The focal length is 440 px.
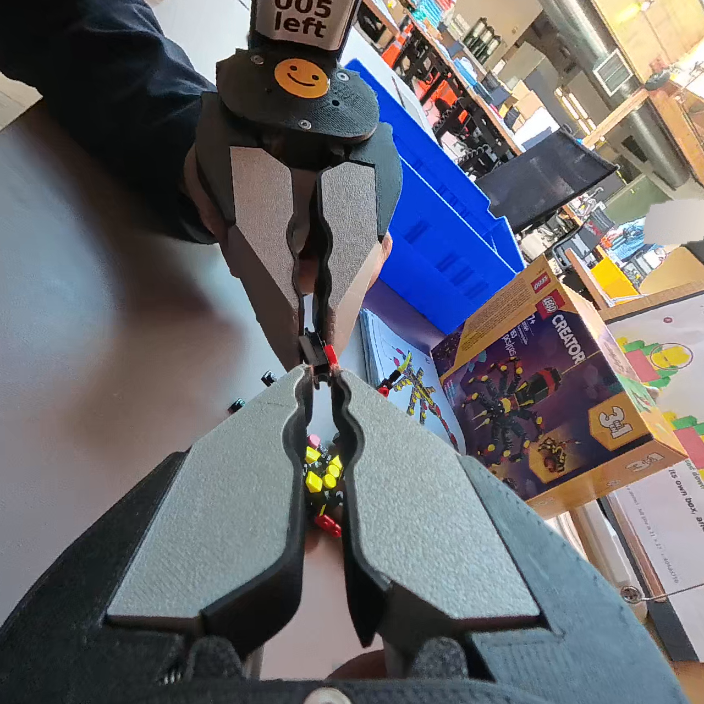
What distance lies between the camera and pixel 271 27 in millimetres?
216

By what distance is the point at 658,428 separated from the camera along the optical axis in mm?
290

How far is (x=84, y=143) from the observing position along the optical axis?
0.972ft

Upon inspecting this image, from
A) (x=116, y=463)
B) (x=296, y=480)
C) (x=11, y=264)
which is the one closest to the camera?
(x=296, y=480)

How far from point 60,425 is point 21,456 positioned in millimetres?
20

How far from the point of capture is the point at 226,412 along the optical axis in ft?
0.795

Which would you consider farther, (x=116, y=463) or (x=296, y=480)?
(x=116, y=463)

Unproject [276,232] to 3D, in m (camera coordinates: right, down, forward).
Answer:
(-0.031, -0.045, 0.181)

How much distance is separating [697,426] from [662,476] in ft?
0.170

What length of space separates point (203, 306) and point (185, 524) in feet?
0.752

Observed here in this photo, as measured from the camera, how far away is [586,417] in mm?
312

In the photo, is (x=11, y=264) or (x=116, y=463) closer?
(x=116, y=463)

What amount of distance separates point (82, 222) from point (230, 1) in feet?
2.236

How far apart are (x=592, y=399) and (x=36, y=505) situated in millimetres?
327

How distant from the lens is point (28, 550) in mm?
142

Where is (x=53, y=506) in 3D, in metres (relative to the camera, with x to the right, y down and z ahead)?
(-0.115, 0.060, 0.156)

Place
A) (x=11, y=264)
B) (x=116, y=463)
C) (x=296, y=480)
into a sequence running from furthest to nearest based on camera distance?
(x=11, y=264) > (x=116, y=463) > (x=296, y=480)

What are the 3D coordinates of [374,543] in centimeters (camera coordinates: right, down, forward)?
(0.3, 3.3, 7.2)

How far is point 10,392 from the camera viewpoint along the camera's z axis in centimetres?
17.2

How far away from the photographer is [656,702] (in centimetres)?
5.2

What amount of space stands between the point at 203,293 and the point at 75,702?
10.43 inches

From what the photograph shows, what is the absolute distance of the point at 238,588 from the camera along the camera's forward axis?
0.062 metres
